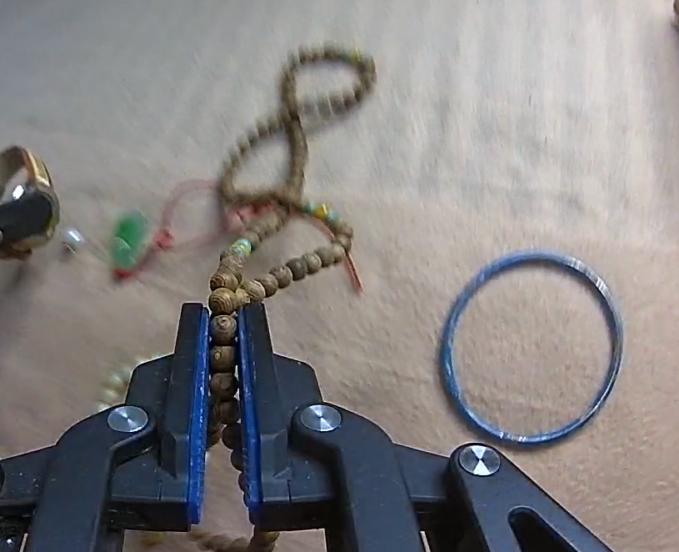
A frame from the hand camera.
Input: depth of point 7,64
Reply in plain English.
Output: Measured from the camera, point 7,64 is 32.3 cm away.
Input: Can you see whether point 277,312 or point 555,512 is farther from the camera? Reply in plain English.
Output: Of point 277,312 and point 555,512, the camera is farther from point 277,312.
Input: Depth reading at point 585,64? Reply in plain English.
Output: Point 585,64 is at a depth of 21.4 cm.
Input: Tell me the distance from the viewpoint to point 464,296. Reply in plain English.
Output: The range from the camera to point 464,296 is 19.6 cm.
Input: Distance, point 7,64 to point 585,64? Reply in plain English.
Output: The segment joining point 7,64 and point 585,64 has a length of 41.0 cm.
Input: How far does point 332,388 lie from the point of view of this shot? Reply in plain English.
Output: The camera depth at point 332,388 is 19.6 cm.
